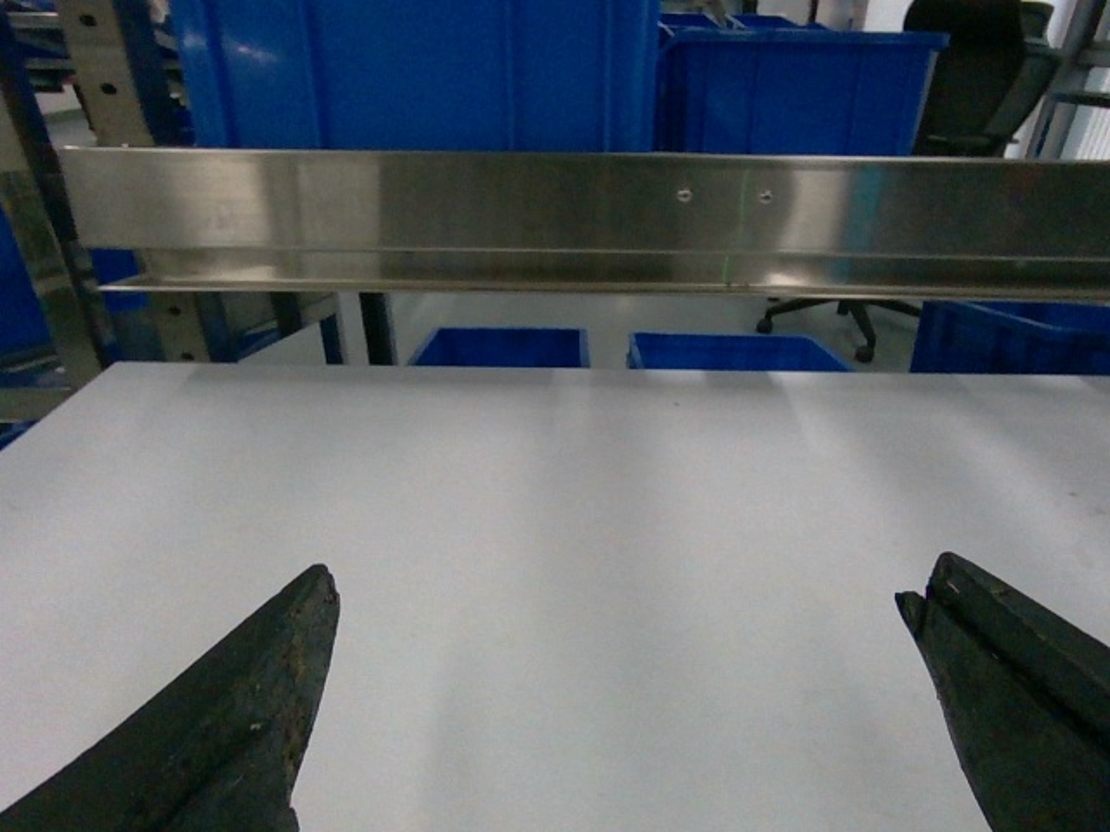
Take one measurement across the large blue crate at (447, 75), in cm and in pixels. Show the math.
Physical size: about 31.3 cm
Edges: (186, 75), (652, 75)
Size in the image = 652 - 186 = 466 px
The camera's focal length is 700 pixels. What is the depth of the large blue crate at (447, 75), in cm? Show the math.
Distance = focal length * physical size / size in the image = 700 * 31.3 / 466 = 47.0 cm
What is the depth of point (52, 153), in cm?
60.8
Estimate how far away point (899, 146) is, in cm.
92.6
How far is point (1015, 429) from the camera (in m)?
0.529
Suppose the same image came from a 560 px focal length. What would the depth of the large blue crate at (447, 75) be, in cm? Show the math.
Distance = focal length * physical size / size in the image = 560 * 31.3 / 466 = 37.6 cm
